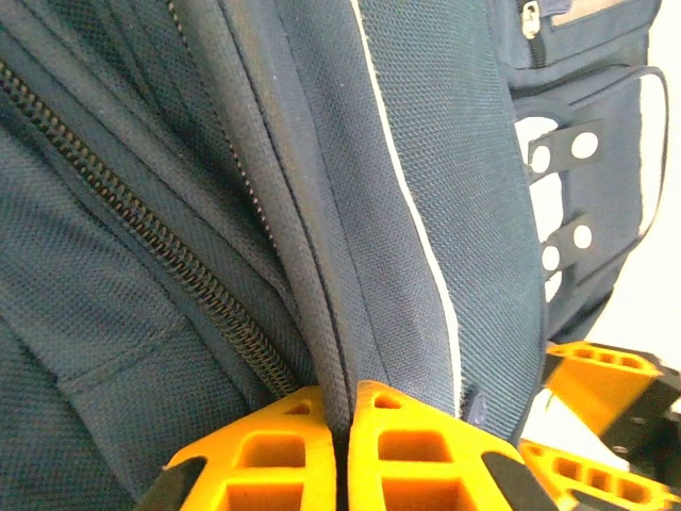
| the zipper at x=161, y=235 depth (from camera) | 3.3in. |
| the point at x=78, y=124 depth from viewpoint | 3.1in. |
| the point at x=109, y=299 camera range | 3.4in. |
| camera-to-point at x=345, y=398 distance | 2.9in. |
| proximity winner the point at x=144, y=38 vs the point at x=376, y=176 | The point at x=144, y=38. |
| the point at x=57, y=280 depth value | 3.2in. |
